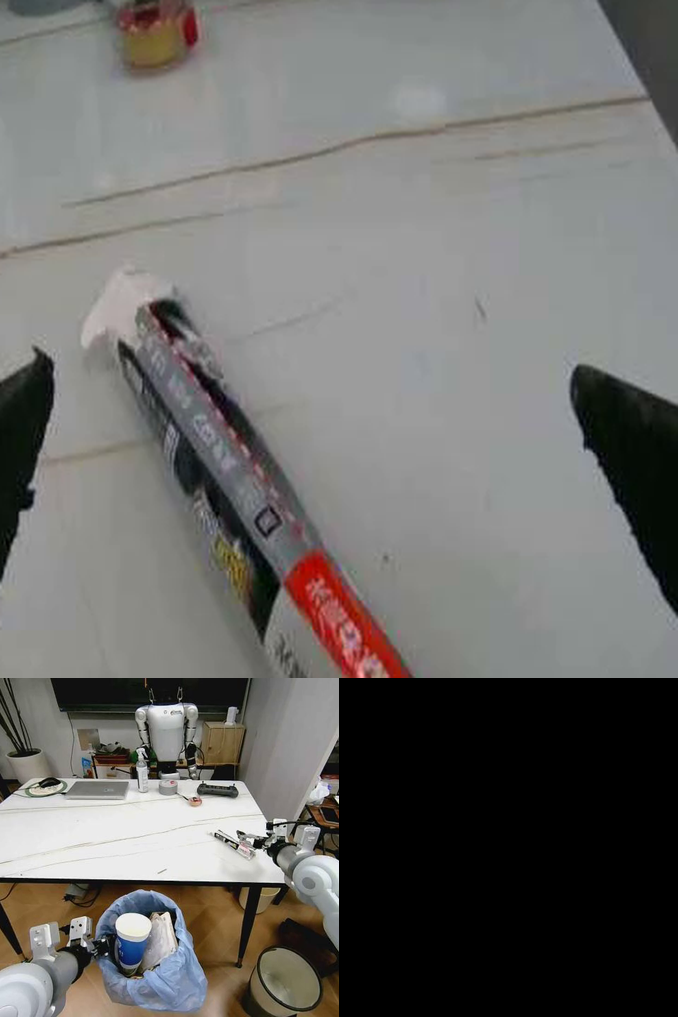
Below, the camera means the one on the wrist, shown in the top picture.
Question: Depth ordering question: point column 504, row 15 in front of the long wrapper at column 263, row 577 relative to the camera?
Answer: no

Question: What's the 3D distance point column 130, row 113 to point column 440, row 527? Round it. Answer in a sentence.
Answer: The segment joining point column 130, row 113 and point column 440, row 527 has a length of 30 cm.

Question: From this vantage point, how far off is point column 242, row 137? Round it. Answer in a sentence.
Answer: From the lens, point column 242, row 137 is about 37 cm away.

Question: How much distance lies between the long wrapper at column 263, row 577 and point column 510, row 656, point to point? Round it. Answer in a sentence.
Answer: distance from the long wrapper at column 263, row 577 to point column 510, row 656 is roughly 8 cm

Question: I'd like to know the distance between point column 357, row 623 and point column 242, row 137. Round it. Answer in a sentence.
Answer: As the crow flies, point column 357, row 623 to point column 242, row 137 is 26 cm.

